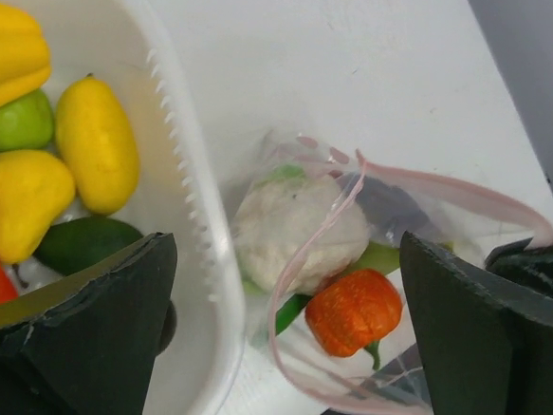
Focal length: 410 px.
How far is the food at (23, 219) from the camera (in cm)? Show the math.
Real size ≈ 8.6 cm
Edges: (12, 262), (41, 151)
Size in pixels = √((41 - 12)² + (262 - 151)²) = 115 px
Depth = focal length × real size / size in pixels = 410 × 8.6 / 115 = 30.7 cm
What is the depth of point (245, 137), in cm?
45.5
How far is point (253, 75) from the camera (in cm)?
47.5
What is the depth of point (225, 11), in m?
0.475
